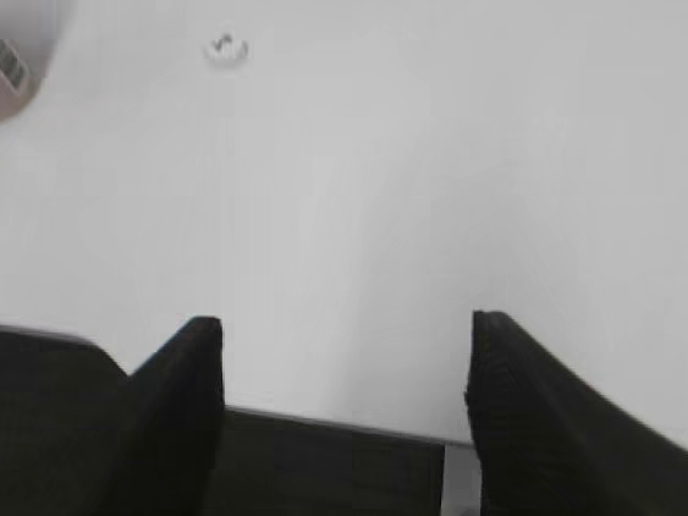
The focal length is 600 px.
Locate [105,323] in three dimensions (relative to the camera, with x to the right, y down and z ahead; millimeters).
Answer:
(-131, 36, 337)

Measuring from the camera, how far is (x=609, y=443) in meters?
0.075

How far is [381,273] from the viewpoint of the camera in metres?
0.349

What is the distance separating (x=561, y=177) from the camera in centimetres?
36.9

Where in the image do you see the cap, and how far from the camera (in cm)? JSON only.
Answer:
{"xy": [224, 48], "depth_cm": 40.0}

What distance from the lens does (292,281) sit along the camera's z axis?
0.347 metres

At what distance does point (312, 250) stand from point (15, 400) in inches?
40.25

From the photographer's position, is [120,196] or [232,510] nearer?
[120,196]

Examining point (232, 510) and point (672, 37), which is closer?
point (672, 37)

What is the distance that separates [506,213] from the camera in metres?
0.362

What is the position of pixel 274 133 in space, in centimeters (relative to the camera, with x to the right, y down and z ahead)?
(-4.4, -7.9, 37.9)

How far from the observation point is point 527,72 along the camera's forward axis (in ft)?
1.295

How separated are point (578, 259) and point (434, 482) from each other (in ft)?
2.634

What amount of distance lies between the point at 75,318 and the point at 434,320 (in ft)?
0.654

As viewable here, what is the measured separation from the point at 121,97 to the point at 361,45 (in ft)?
0.525

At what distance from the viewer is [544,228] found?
1.176 ft

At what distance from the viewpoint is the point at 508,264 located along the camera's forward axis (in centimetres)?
35.1
